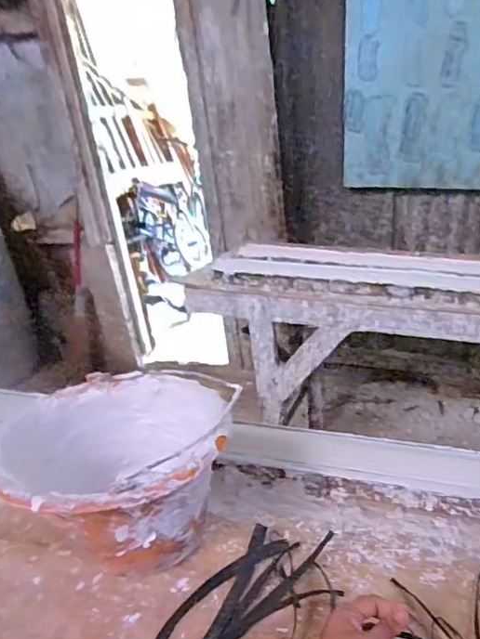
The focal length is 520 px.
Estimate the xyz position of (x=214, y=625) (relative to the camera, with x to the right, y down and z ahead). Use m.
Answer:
(-0.031, 0.328, 0.496)

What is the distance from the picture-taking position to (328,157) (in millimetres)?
2665

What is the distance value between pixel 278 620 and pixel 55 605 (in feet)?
0.849

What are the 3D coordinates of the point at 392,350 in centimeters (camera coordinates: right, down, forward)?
(83.8, 19.6, 282.6)

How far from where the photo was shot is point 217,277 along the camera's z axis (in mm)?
1653

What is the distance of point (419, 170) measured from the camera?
2.397m

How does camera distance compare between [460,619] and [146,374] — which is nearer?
[460,619]

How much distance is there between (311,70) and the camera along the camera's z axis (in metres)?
2.565

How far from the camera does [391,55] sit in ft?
7.759

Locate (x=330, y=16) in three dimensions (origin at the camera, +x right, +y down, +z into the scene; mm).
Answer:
(388, -1073, 2444)

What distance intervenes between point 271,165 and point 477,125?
795mm

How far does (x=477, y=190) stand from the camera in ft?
7.456

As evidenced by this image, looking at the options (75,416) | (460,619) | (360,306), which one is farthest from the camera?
(360,306)

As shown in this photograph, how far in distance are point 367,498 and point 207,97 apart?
214.6 cm

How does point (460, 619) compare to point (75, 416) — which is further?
point (75, 416)

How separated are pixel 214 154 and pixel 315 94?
501mm

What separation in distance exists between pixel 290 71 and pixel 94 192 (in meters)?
1.028

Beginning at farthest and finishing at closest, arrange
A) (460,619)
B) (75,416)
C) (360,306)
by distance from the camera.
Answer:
(360,306) → (75,416) → (460,619)

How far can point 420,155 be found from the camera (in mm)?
2370

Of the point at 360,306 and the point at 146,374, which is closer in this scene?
the point at 146,374

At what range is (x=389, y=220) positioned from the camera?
254.5cm

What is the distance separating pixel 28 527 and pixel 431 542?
0.530m

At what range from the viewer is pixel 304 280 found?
1567 mm
